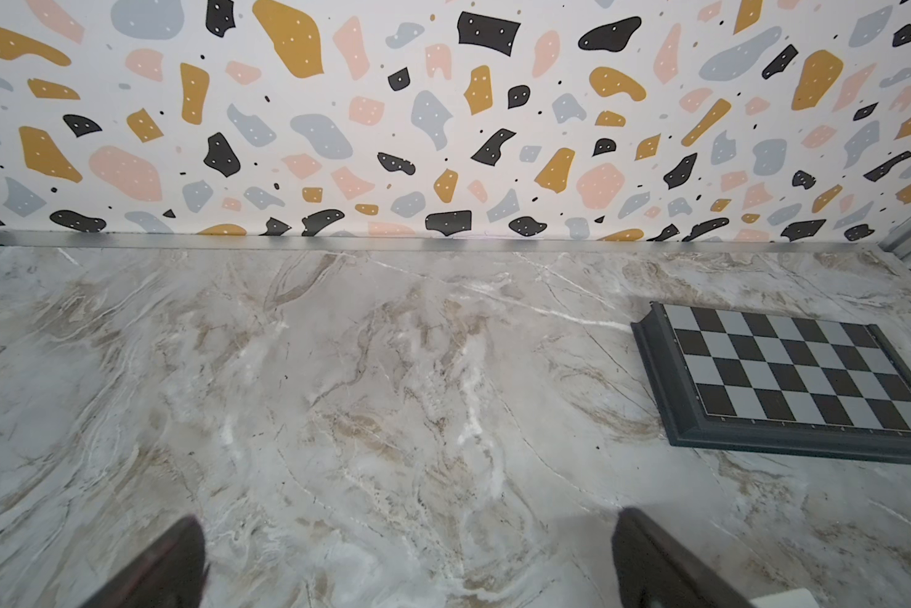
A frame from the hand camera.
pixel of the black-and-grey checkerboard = x=794, y=382
